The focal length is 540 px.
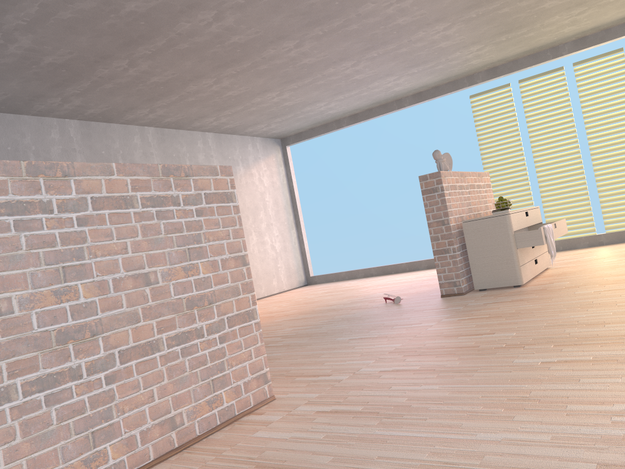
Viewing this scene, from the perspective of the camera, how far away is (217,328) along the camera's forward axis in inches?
86.2

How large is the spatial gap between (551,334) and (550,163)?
4702 mm

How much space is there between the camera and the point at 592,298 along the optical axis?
3.33m

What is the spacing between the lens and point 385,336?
336 cm

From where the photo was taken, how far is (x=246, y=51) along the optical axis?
16.1ft

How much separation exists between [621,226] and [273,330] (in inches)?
175

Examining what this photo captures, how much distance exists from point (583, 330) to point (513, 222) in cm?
194

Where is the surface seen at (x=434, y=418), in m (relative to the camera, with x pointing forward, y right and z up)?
(1.81, 0.41, -0.61)

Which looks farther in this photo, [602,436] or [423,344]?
[423,344]

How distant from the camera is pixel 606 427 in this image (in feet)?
4.90

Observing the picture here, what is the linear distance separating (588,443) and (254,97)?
5.56 meters

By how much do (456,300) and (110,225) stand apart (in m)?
3.09

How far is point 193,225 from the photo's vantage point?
2177 millimetres

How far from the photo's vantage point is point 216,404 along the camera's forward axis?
2.12 metres

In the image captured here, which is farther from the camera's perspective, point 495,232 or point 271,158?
point 271,158

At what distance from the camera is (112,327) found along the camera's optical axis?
1.81 meters

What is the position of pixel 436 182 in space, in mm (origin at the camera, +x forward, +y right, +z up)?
(4565, 1042, 440)

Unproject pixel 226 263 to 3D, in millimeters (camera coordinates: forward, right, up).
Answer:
(2294, -363, -123)

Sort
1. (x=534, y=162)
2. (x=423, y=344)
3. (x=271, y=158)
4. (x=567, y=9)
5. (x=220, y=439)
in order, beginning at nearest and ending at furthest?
(x=220, y=439) < (x=423, y=344) < (x=567, y=9) < (x=534, y=162) < (x=271, y=158)

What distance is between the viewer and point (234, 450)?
185 centimetres

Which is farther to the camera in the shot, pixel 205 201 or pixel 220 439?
pixel 205 201

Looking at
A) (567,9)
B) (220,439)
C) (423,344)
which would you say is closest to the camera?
(220,439)

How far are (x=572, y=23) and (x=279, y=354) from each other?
4.89m
